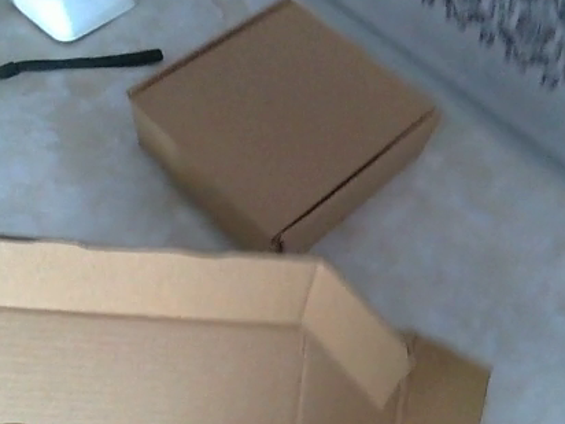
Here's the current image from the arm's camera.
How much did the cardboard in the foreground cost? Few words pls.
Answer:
Can't tell from the photo.
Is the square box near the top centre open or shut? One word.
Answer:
Shut
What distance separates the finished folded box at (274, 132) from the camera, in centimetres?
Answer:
35.4
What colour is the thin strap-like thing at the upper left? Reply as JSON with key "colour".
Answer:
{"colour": "black"}
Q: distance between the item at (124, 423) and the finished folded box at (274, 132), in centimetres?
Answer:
20.0
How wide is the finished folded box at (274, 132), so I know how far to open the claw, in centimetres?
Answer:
16.3
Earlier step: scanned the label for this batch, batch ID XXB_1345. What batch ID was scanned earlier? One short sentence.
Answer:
The scanned batch ID was XXB_1345.
